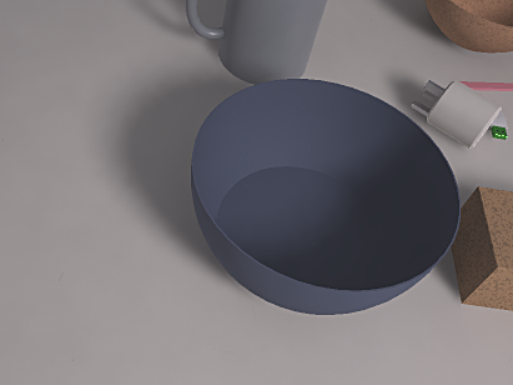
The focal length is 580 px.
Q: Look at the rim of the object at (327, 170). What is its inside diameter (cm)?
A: 18cm
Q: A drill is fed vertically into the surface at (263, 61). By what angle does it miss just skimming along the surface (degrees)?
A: 0°
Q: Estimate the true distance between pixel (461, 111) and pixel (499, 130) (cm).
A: 7cm
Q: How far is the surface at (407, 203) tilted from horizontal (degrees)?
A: 67°
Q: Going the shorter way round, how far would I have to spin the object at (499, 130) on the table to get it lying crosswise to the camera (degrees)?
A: 86°
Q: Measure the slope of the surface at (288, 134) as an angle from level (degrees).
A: 66°
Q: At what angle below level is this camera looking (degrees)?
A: 50°
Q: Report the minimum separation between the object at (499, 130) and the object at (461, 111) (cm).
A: 1cm
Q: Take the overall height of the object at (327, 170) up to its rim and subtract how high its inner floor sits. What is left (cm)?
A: 7cm
